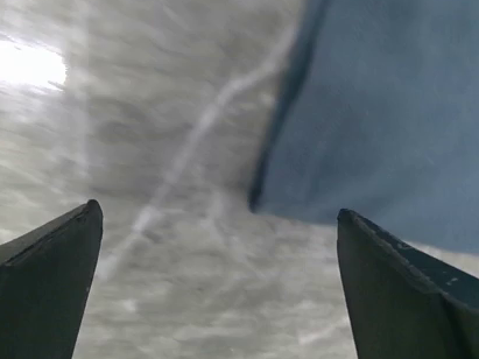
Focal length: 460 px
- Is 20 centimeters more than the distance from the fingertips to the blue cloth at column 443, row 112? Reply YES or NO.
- YES
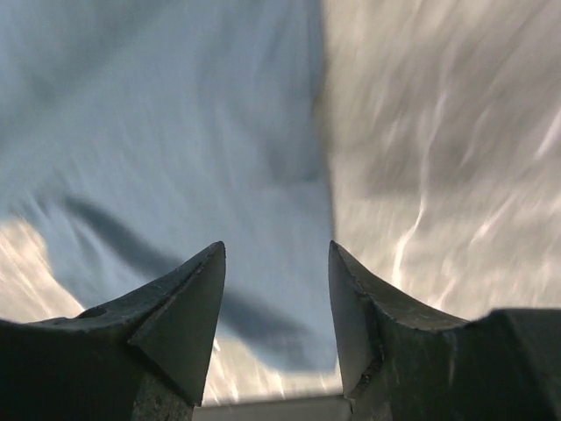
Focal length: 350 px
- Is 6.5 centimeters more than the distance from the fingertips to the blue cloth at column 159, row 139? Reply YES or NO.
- NO
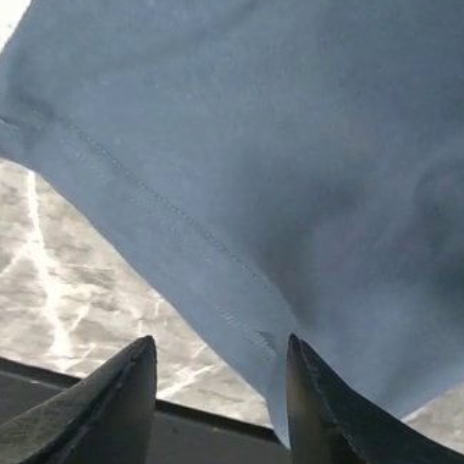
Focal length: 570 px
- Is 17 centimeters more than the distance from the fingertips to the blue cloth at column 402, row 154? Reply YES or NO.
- YES
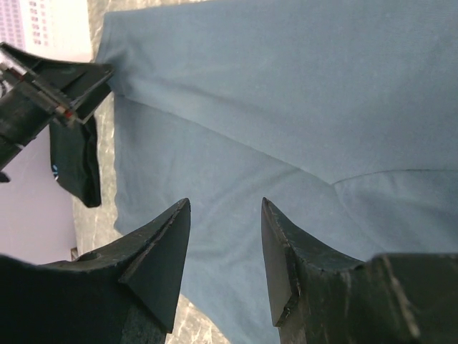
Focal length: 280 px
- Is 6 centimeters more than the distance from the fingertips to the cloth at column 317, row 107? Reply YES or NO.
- NO
